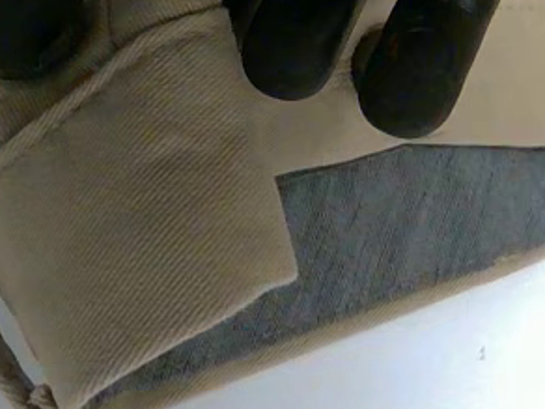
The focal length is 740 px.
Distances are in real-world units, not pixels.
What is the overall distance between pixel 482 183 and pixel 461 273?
0.024 metres

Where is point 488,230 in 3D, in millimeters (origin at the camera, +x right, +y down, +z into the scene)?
(52, 6, 189)

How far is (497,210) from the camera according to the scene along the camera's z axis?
191 mm

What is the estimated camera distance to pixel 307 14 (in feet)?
0.398

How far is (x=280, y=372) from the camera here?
0.162m

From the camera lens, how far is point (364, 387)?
16.9cm

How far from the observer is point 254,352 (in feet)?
0.510

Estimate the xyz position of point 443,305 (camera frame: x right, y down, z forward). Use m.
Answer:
(0.039, 0.023, 0.181)

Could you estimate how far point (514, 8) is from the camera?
0.694ft

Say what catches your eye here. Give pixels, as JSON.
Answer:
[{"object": "shorts", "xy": [135, 215]}]

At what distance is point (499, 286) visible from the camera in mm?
189

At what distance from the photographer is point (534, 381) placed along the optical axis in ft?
0.618

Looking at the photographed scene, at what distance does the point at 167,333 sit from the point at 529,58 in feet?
0.485
